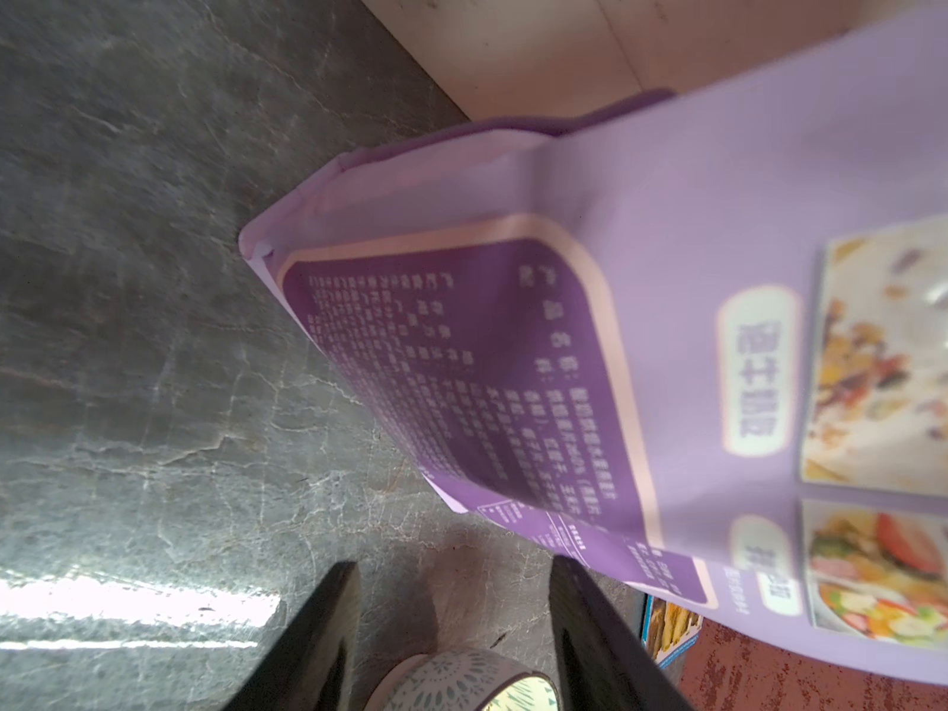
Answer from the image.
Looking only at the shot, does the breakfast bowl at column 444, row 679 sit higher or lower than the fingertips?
Lower.

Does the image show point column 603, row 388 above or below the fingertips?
Above.

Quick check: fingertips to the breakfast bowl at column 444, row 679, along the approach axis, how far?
33 millimeters.

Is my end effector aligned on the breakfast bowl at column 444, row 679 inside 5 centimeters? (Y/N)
N.

